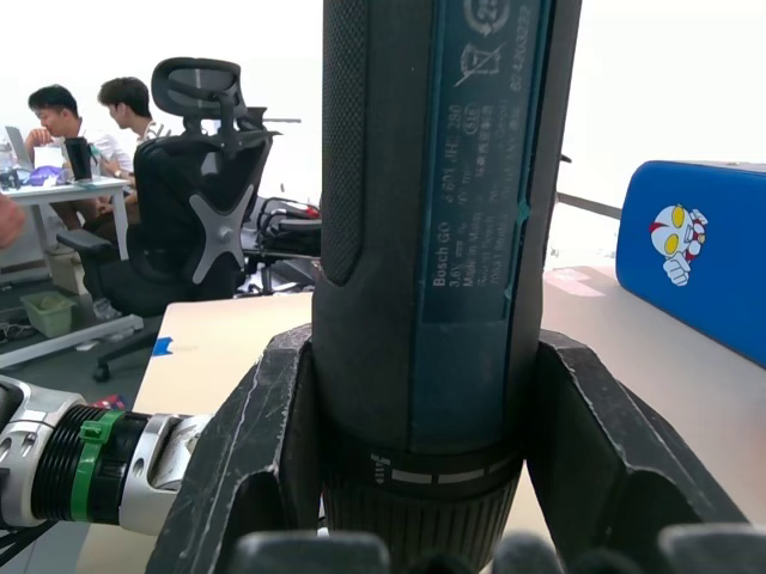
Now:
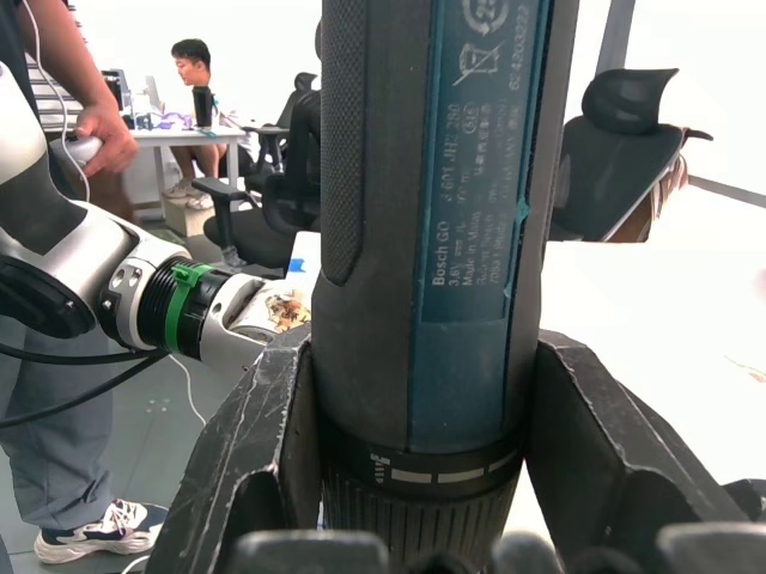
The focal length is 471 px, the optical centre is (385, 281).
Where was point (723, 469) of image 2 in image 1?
hidden
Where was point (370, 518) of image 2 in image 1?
on the gripper
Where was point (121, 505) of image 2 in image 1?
out of view
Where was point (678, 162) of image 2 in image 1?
hidden
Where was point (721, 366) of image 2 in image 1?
hidden
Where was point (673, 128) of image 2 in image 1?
hidden
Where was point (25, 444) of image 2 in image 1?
out of view
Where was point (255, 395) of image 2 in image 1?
on the gripper
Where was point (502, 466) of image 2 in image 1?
on the gripper
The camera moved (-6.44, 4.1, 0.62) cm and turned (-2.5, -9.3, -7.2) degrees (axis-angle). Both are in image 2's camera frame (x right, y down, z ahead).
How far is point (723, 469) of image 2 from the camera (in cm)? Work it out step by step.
Match in image 1: hidden, so can't triangulate
Depth by eye ≈ 28.0 cm
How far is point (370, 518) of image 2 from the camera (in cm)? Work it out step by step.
Match in image 1: it moves with the camera, so can't triangulate
Depth by eye ≈ 7.9 cm
